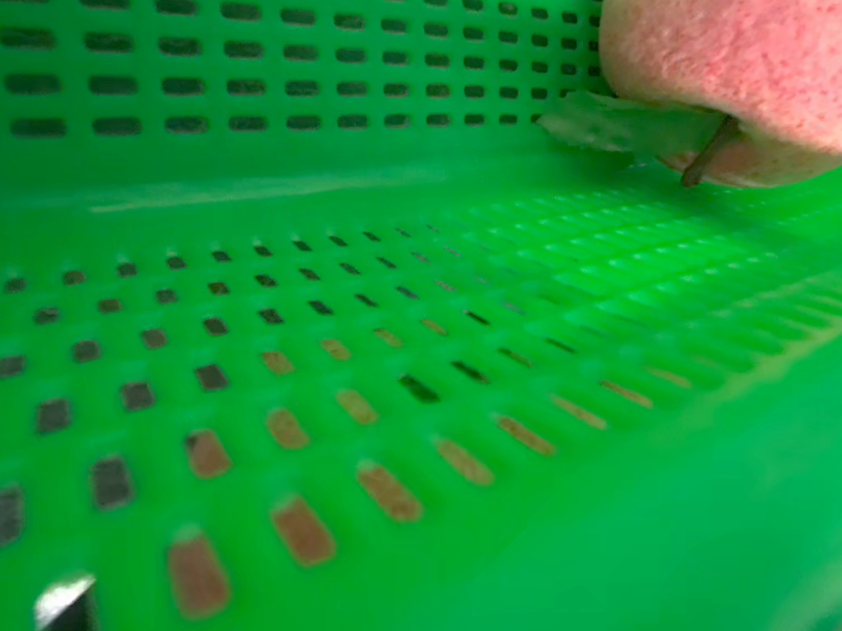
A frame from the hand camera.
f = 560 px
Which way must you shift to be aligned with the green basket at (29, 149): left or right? Left
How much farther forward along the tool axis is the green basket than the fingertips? 2.5 centimeters
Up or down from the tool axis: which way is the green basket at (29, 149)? Up
